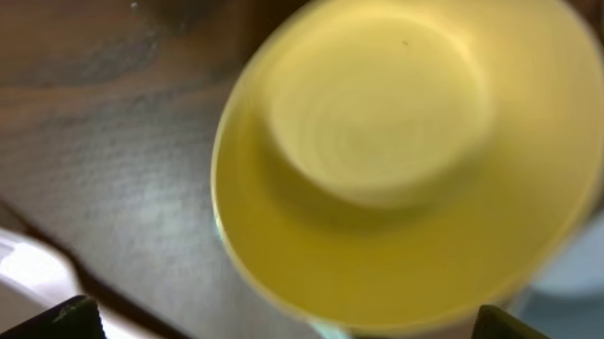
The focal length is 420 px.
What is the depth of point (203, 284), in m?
0.19
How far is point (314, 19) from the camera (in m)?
0.14
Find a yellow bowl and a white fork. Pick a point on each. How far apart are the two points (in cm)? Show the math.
Yellow bowl: pixel (422, 95), depth ≈ 15.7 cm
White fork: pixel (10, 257), depth ≈ 17.1 cm
Offset in the image plane ≈ 17.7 cm
Depth offset = 17.1 - 15.7 = 1.4 cm
Straight-line distance = √(offset in the image plane² + depth offset²) = √(17.7² + 1.4²) = 17.8 cm
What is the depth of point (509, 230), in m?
0.15
